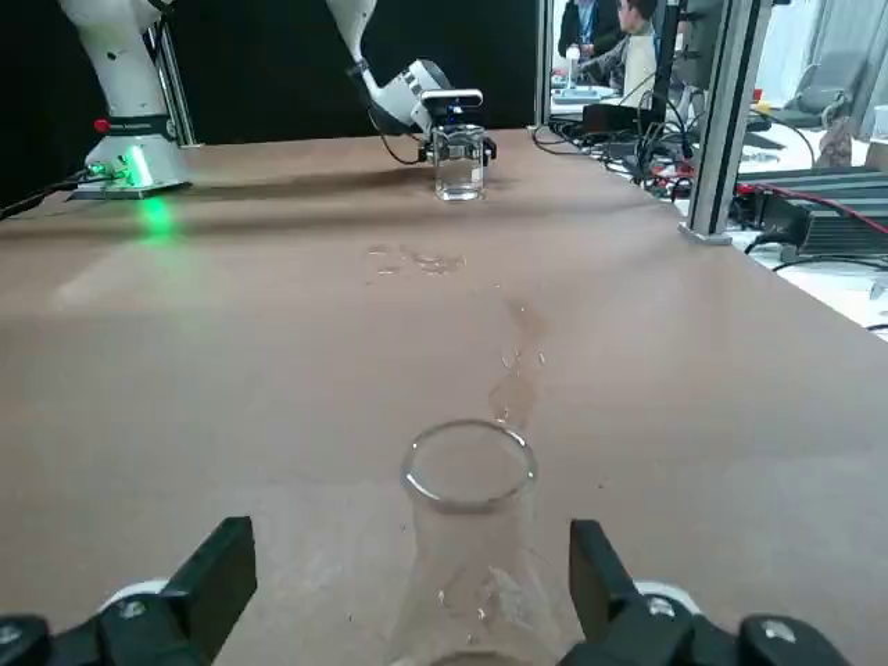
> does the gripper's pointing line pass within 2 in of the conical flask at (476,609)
No
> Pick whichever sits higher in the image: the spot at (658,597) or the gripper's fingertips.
The gripper's fingertips
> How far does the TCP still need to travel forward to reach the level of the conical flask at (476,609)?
9.5 cm
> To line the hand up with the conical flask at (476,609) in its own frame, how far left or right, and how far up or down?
Right 2.3 cm / down 9.1 cm
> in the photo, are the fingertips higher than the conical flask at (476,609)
Yes
